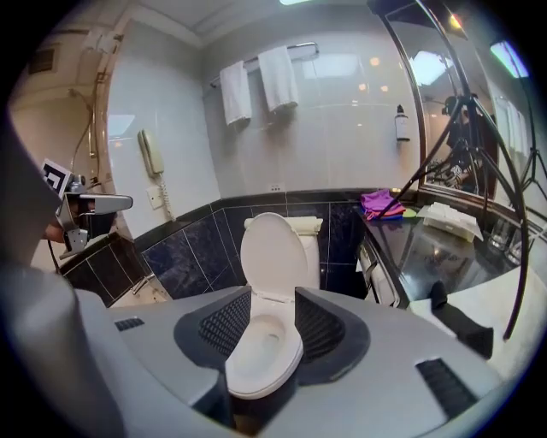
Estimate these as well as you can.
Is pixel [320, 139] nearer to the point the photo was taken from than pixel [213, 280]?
Yes

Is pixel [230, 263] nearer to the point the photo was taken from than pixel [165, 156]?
No

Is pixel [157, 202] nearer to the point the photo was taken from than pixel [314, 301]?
No

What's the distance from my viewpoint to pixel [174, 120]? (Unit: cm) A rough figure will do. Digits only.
46

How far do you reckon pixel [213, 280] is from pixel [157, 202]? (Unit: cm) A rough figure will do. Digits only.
58

